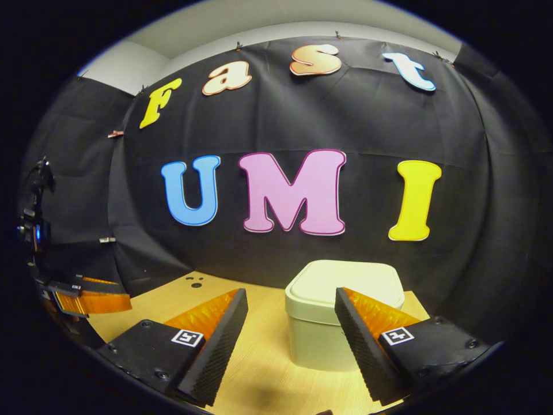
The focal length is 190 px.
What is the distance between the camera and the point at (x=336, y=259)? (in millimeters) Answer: 600
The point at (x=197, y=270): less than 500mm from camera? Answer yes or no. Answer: no
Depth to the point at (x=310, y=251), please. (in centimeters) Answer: 62.3
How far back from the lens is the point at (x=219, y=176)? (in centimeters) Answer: 65.1
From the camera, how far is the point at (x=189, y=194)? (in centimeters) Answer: 68.5
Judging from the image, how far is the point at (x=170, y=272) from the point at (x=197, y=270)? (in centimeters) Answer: 18.1
